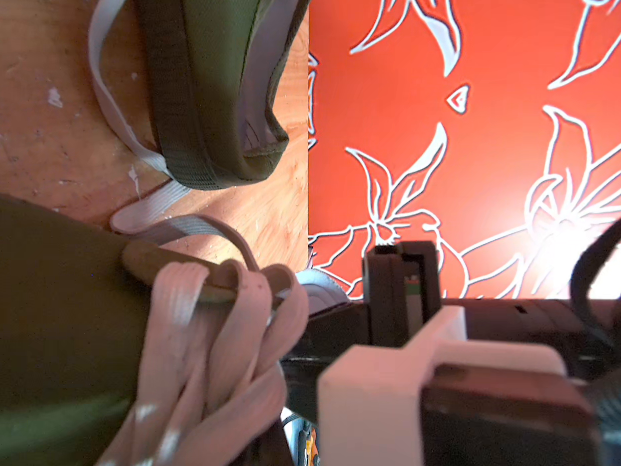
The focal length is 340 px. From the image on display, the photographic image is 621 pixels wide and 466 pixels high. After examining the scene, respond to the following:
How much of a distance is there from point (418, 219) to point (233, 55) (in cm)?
61.7

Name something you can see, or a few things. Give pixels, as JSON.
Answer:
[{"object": "laces", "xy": [212, 355]}]

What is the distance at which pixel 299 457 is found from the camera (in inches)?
22.84

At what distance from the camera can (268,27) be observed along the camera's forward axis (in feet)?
0.638

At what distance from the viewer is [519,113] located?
62.4 centimetres

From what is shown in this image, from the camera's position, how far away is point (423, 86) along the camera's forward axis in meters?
0.631

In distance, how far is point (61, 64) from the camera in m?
0.116

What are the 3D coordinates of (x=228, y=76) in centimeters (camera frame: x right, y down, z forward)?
(-3.8, -6.6, 14.8)

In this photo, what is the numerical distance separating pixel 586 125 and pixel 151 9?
69.5cm

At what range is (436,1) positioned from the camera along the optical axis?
58.7 cm

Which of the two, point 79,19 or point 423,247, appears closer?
point 79,19

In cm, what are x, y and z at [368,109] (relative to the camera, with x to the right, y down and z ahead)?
(10.2, -21.7, 65.8)

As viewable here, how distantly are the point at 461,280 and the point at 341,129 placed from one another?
373 mm

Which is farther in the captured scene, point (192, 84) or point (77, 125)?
point (192, 84)

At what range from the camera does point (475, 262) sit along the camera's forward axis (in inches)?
28.42

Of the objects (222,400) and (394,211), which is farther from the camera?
(394,211)

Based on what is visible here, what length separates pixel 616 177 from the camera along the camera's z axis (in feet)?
2.078

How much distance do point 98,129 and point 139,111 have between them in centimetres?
3.1
